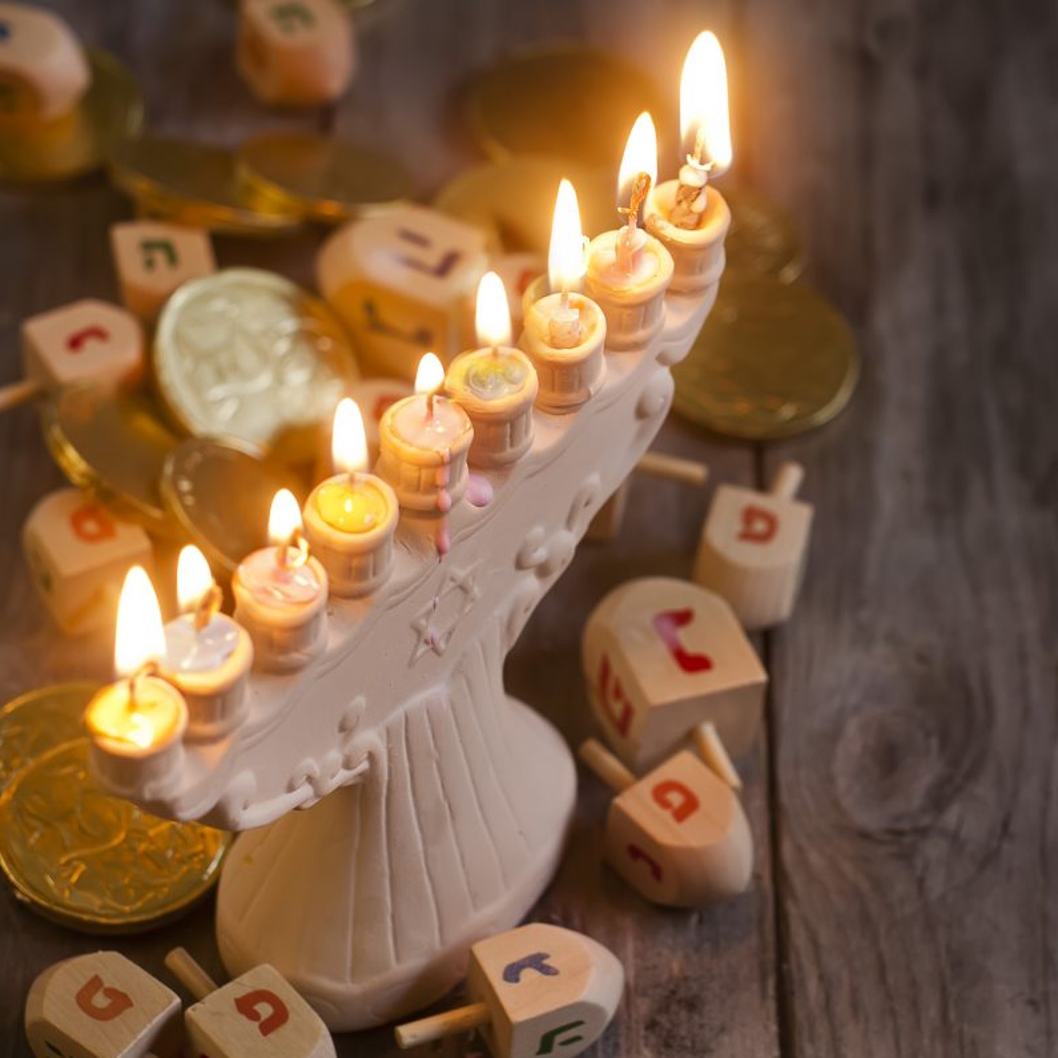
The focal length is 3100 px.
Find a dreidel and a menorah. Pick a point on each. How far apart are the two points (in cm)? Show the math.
Dreidel: pixel (675, 828), depth ≈ 60.0 cm
Menorah: pixel (417, 729), depth ≈ 56.1 cm
Offset across the image ≈ 5.1 cm
Depth offset = 60.0 - 56.1 = 3.9 cm
Straight-line distance = sqrt(offset across the image^2 + depth offset^2) = sqrt(5.1^2 + 3.9^2) = 6.4 cm
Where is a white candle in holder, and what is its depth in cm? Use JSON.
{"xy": [352, 514], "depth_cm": 51.0}
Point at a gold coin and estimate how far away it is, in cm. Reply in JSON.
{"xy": [563, 105], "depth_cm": 74.5}
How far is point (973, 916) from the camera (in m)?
0.620
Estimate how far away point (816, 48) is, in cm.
78.4
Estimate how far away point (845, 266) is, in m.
0.737
